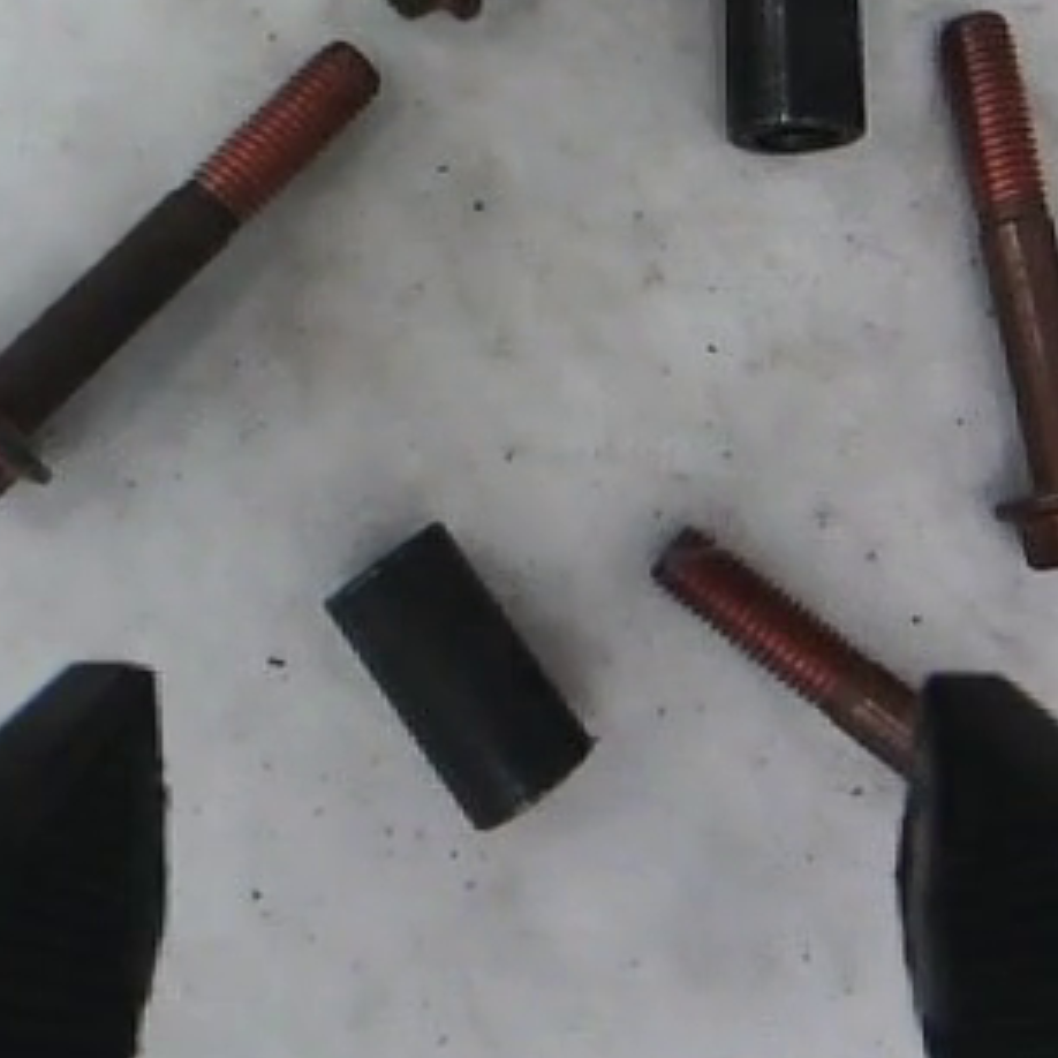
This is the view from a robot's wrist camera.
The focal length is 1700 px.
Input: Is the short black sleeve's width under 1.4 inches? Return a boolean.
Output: True
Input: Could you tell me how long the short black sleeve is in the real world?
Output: It measures roughly 1.3 inches.
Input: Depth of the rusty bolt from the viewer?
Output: Approximately 8.3 inches.
